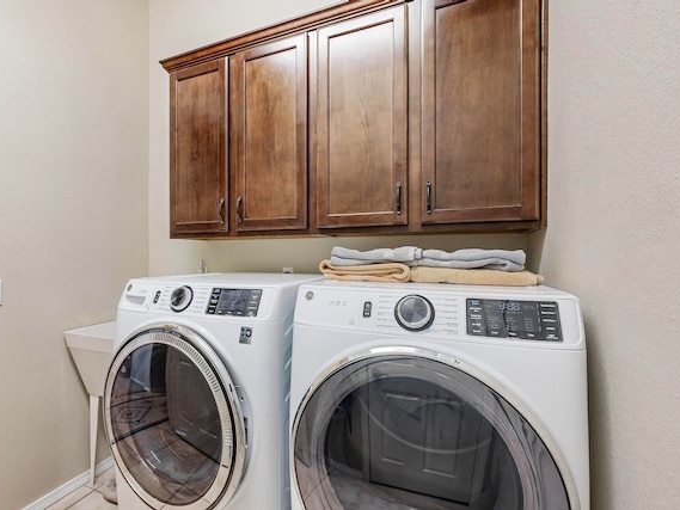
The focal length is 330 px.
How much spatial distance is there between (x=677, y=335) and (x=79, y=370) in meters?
2.46

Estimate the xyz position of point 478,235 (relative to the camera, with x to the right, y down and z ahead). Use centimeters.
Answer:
(66, -9, 154)

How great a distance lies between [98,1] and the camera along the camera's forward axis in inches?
78.4

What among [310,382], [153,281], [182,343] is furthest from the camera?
[153,281]

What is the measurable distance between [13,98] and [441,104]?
1.99 metres

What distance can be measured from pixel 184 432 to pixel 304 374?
565mm

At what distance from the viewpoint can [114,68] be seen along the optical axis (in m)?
2.09

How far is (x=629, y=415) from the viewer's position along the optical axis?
619 mm

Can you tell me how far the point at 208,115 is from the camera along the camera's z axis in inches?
68.0

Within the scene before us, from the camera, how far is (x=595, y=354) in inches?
29.7

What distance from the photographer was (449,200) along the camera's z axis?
1.24 meters

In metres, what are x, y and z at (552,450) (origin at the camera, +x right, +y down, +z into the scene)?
(0.44, 0.41, 0.67)

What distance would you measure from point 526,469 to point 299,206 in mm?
1221

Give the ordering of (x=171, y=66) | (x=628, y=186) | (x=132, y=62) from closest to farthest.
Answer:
(x=628, y=186) → (x=171, y=66) → (x=132, y=62)

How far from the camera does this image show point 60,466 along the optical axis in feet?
5.83

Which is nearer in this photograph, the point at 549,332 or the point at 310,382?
the point at 549,332

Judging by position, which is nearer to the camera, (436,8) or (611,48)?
(611,48)

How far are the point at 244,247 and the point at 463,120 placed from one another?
1457 mm

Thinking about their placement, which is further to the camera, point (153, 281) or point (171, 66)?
point (171, 66)

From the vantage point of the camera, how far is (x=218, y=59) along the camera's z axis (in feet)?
5.59

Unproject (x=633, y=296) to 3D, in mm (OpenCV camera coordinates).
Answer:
(554, 79, 600)

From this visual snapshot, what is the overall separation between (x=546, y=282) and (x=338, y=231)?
0.84m

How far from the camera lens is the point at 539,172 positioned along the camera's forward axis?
3.71 ft
